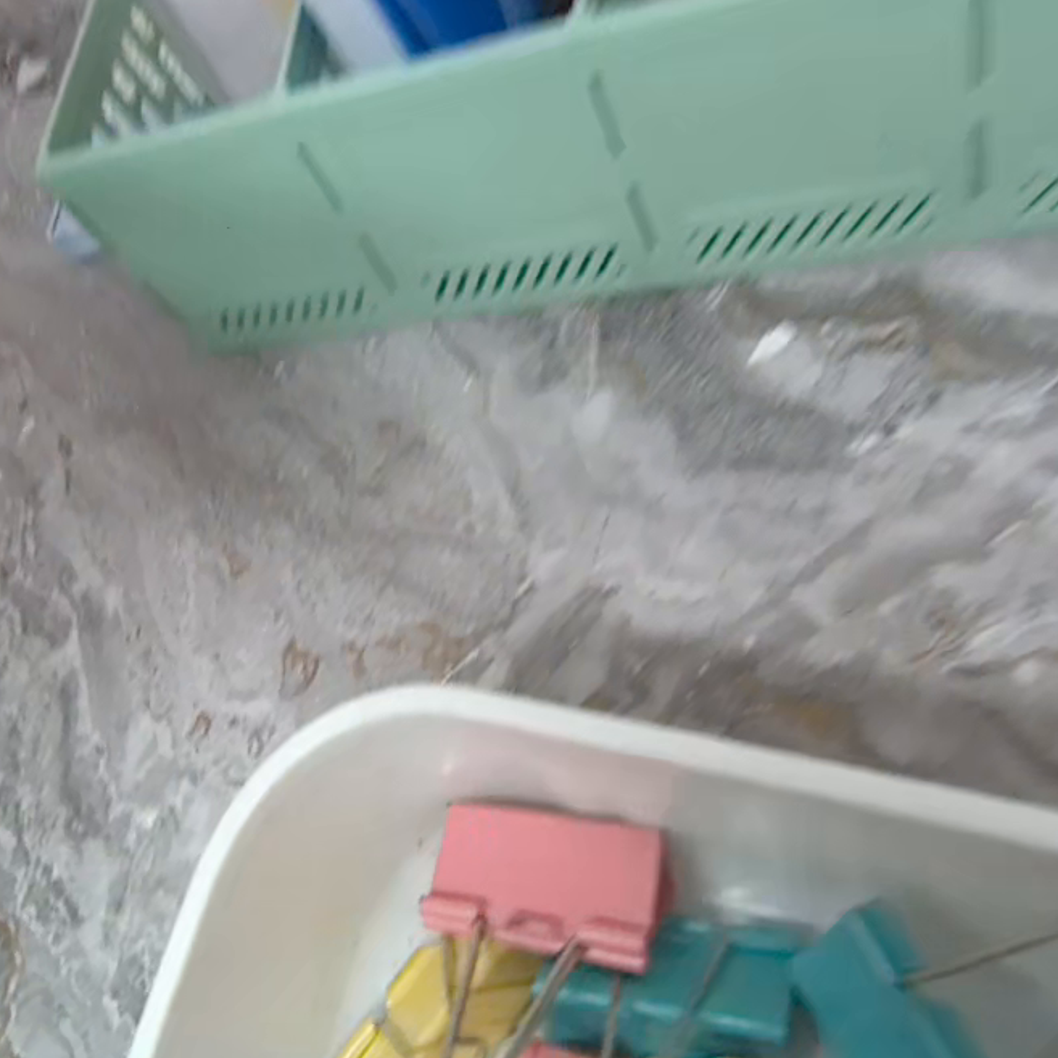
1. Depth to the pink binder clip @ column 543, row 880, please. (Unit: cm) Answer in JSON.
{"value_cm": 22.9}
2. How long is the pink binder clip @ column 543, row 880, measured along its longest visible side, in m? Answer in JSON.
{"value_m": 0.049}
